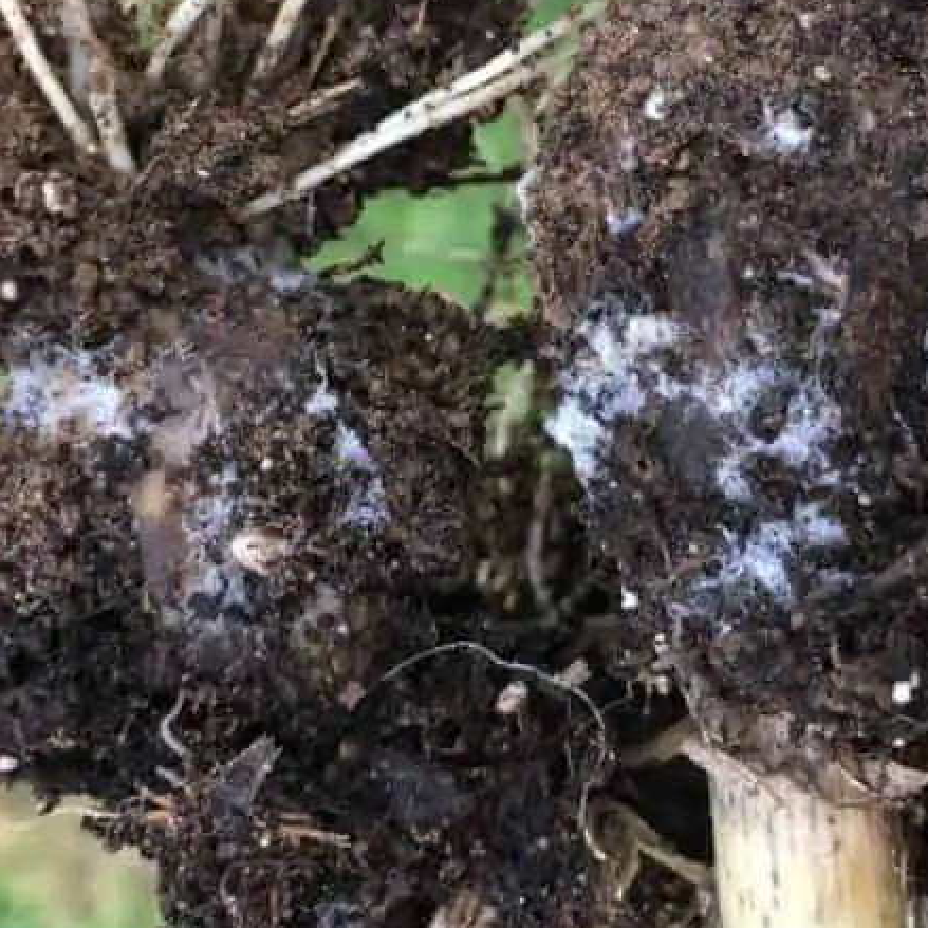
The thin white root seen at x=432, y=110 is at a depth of 0.163m.
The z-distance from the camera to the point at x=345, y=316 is 0.164m.
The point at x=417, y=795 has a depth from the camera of 0.160m.
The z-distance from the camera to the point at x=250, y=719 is 0.159m.
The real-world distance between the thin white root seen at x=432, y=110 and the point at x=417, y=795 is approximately 0.042m.
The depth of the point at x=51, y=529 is 0.158m.
